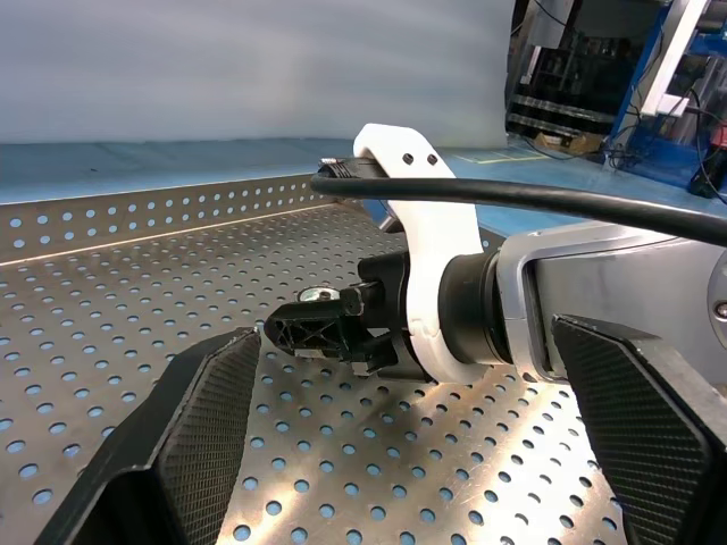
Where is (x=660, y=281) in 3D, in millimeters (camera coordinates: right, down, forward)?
(88, 2, 131)

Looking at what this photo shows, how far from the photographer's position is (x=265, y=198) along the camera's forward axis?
43.8 cm

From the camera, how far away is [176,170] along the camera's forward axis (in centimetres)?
49.3

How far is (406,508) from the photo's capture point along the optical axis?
0.620 feet

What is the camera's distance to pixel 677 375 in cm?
7.0

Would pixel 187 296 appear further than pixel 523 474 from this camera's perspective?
Yes

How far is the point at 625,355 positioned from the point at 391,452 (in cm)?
15.8

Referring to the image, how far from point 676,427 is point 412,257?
0.124 m

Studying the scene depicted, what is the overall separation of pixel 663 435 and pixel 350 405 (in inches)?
7.11

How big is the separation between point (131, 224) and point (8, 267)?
0.280ft

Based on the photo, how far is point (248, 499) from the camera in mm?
179

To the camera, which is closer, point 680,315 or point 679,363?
point 679,363

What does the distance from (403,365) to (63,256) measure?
0.259 m

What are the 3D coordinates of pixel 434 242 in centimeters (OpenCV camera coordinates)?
(2.8, -1.3, 18.1)

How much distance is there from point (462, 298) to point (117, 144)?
0.507m

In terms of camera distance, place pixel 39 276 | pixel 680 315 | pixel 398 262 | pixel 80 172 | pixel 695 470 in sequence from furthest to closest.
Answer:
pixel 80 172
pixel 39 276
pixel 398 262
pixel 680 315
pixel 695 470

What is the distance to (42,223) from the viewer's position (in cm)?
30.3

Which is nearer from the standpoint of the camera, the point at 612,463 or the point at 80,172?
the point at 612,463

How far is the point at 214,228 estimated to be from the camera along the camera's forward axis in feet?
1.294

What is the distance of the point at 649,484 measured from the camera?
71 millimetres

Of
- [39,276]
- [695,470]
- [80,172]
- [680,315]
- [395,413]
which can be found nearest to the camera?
[695,470]

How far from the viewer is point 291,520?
0.573ft

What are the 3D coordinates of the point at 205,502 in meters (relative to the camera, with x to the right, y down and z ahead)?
(-0.026, 0.037, 0.072)
